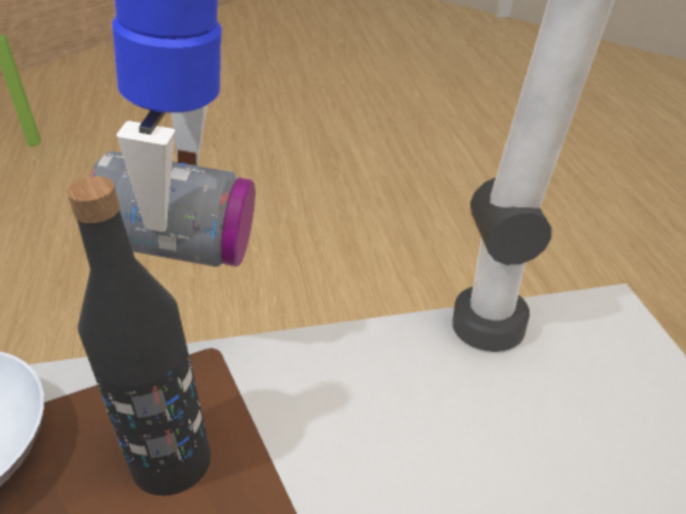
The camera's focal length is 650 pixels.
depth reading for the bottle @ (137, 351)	18.3 inches
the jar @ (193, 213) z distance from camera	22.2 inches
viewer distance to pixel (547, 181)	23.9 inches
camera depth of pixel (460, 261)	72.6 inches
